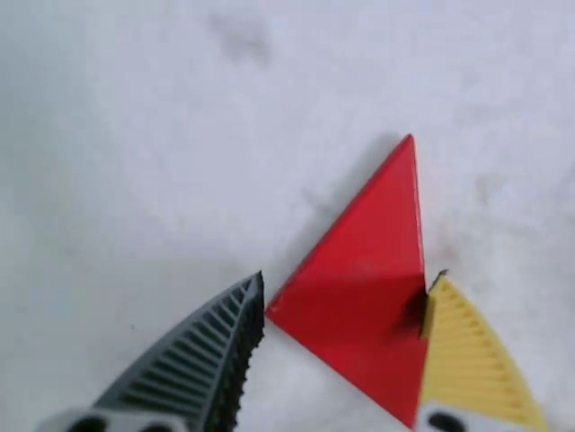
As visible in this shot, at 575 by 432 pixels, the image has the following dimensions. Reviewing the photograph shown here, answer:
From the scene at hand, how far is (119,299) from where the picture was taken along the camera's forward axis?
0.452 ft

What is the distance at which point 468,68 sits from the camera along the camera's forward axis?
0.385 ft

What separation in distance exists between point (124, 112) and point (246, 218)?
0.050 metres

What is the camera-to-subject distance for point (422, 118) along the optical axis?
0.120m

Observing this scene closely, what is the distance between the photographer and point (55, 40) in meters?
0.126

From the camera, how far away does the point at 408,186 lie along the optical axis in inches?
4.60

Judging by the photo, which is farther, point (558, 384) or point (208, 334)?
point (558, 384)

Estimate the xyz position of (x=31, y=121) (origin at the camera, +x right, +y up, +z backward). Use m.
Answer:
(-0.082, 0.031, -0.130)

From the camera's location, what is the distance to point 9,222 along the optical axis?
137 millimetres

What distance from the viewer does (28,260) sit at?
138 millimetres

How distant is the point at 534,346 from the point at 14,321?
0.571 feet

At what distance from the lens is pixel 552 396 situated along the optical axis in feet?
0.428

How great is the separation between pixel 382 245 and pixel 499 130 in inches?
1.89

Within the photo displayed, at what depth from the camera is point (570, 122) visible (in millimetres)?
117

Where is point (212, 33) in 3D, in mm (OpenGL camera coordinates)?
(-22, 54, -122)

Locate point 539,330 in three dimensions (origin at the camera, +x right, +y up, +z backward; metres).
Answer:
(0.079, -0.036, -0.128)

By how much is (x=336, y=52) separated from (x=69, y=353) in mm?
134

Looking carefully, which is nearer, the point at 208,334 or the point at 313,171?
the point at 208,334

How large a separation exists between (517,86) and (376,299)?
0.073 metres

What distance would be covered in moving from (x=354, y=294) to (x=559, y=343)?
0.224 ft
